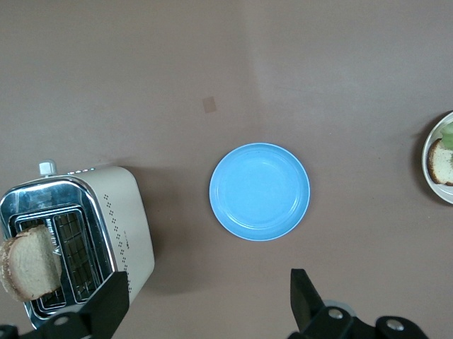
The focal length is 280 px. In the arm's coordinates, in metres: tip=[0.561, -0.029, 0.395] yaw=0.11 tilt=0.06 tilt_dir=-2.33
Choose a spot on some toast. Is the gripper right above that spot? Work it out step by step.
Toast: at (29, 265)
Spot straight below the gripper: (232, 178)
Offset right in the picture ~ -0.283 m
Offset up in the picture ~ -0.090 m
Picture right, in the arm's axes = (cos(yaw), sin(yaw)) = (cos(0.11), sin(0.11)) = (0.994, 0.110)
Picture up, in the arm's axes = (-sin(yaw), cos(yaw)) = (-0.110, 0.994)
Move = offset right * picture right + offset up * picture up = -0.283 * (0.994, 0.110) + (-0.090) * (-0.110, 0.994) = (-0.271, -0.121) m
New position = tip + move = (0.561, -0.029) + (-0.271, -0.121) = (0.290, -0.150) m
Distance to move = sqrt((-0.271)**2 + (-0.121)**2) = 0.297 m
Lined up (within 0.02 m)? 0.297 >= 0.02, so no
